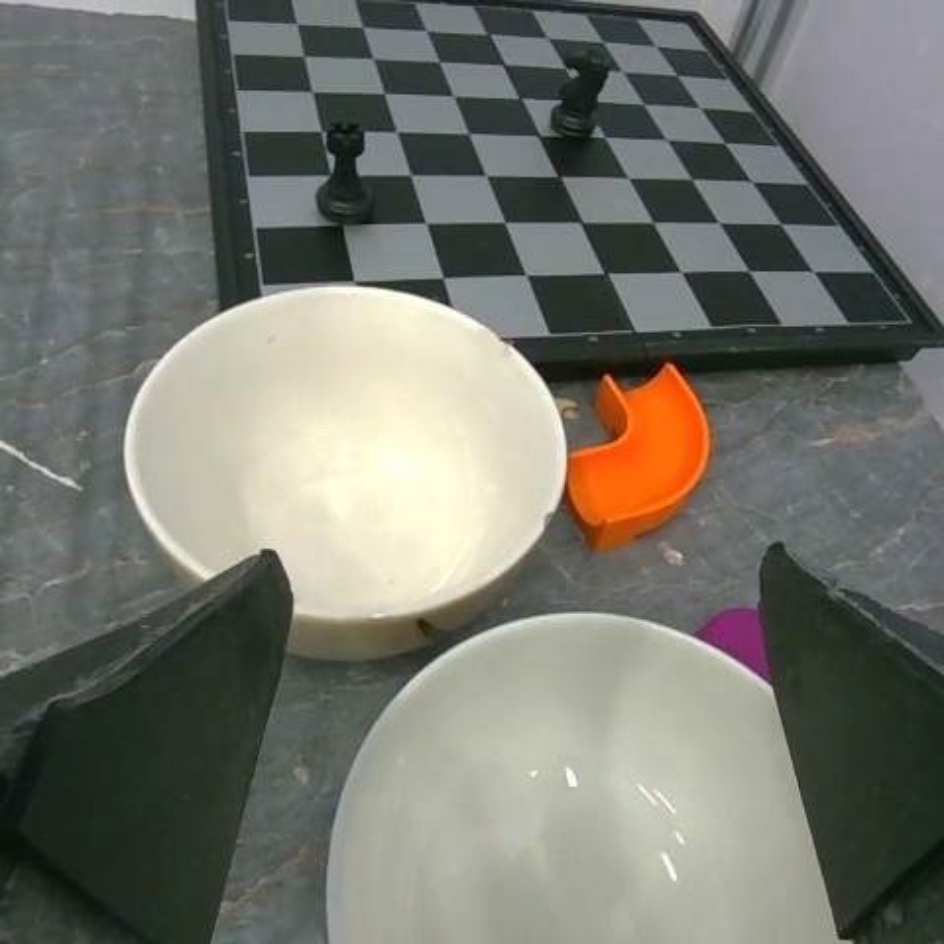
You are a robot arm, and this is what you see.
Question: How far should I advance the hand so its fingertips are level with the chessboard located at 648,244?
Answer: about 242 mm

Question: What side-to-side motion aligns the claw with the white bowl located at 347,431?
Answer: 59 mm left

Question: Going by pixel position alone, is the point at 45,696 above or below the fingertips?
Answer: below

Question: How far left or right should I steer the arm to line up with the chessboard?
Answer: 55 mm right

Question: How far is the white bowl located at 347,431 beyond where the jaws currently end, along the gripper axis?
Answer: about 106 mm

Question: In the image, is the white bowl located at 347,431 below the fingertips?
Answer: no

